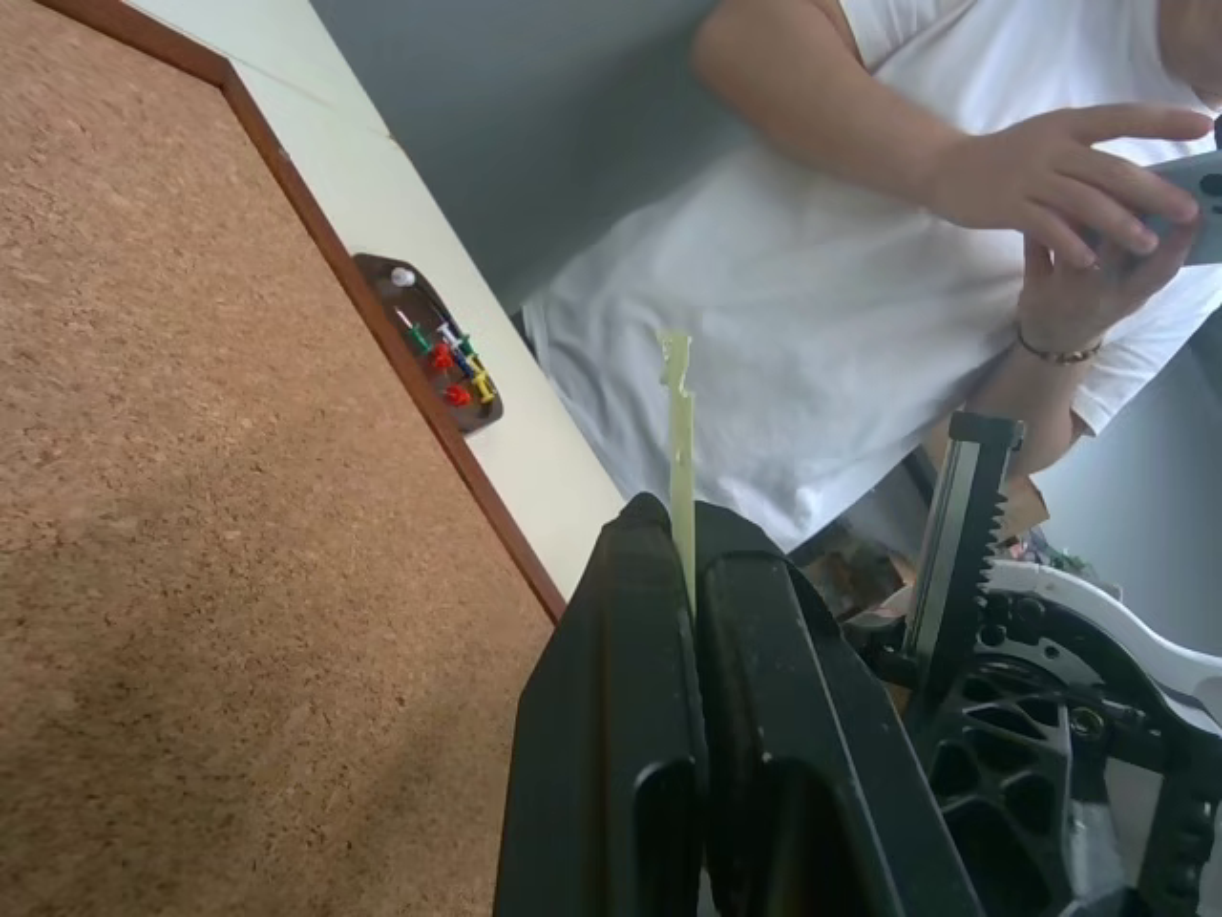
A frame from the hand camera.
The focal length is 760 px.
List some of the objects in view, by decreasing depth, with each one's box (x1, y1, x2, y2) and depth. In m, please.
1. brown tray: [355, 254, 504, 434], 0.352 m
2. push pin: [430, 342, 454, 371], 0.337 m
3. cork board: [0, 0, 548, 917], 0.152 m

